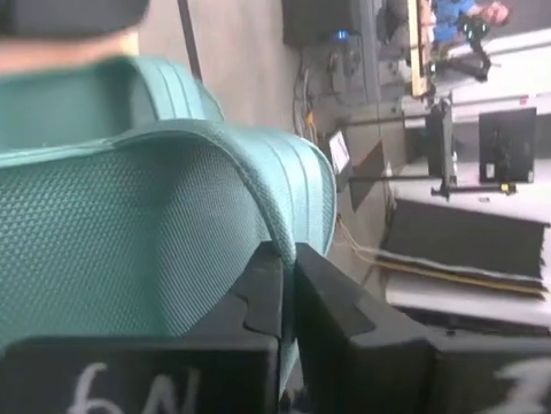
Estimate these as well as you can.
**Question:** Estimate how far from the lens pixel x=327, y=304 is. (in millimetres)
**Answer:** 72 millimetres or so.

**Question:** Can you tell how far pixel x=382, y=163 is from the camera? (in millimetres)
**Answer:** Pixel x=382, y=163 sits about 4643 millimetres away.

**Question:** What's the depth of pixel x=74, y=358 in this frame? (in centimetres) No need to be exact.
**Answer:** About 3 centimetres.

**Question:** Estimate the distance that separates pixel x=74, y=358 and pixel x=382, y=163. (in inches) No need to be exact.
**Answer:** approx 190 inches

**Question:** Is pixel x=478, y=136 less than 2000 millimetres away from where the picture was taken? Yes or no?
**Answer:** No

